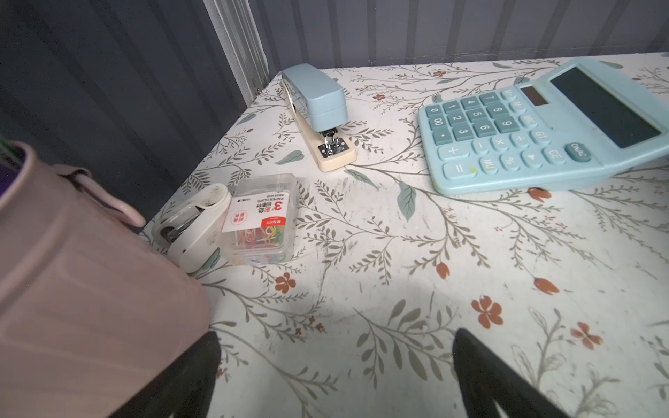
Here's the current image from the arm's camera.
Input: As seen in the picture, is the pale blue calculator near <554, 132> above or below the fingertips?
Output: above
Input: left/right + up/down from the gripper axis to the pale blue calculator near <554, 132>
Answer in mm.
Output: 171 mm to the right, then 55 mm up
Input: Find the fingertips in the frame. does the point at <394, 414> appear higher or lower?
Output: lower
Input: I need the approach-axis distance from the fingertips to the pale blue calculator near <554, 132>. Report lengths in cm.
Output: ~12.5 cm
